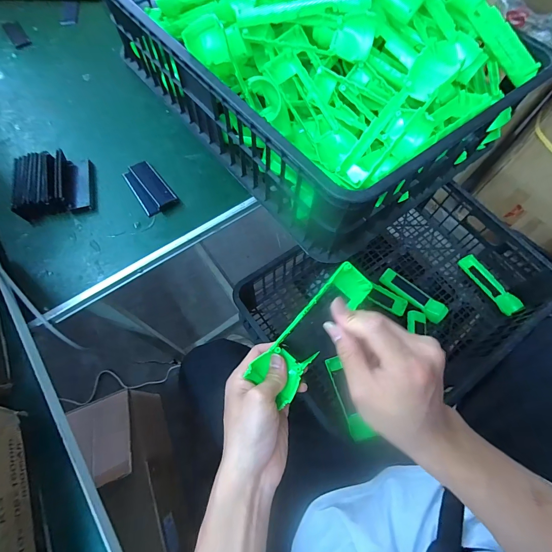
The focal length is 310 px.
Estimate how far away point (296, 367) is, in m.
0.310
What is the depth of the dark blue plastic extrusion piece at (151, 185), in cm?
46.4
